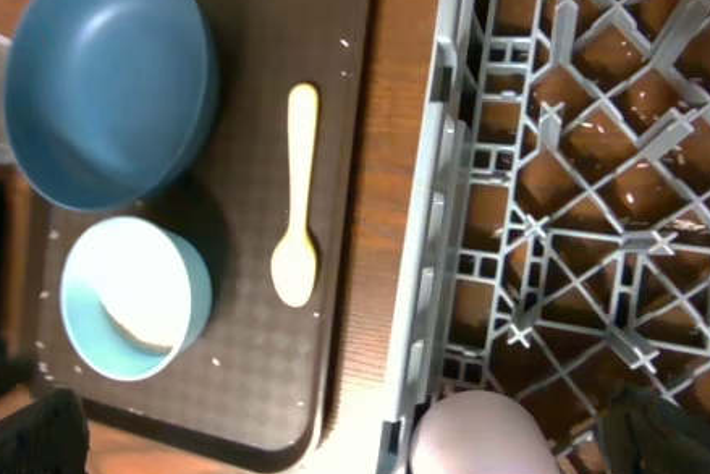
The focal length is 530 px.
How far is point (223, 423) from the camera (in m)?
0.404
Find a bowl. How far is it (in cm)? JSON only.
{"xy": [125, 251], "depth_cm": 41.2}
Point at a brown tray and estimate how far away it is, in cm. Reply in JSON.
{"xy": [230, 405], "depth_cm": 40.2}
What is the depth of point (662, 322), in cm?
29.5
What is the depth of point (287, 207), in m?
0.389
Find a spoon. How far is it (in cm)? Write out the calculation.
Position in the image: (295, 259)
Edge pixels: (293, 306), (295, 86)
Span in pixels = √((295 − 293)² + (306 − 86)²) = 220 px
Physical span ≈ 15.9 cm
Depth = focal length × physical span ÷ span in pixels = 530 × 15.9 ÷ 220 = 38.3 cm
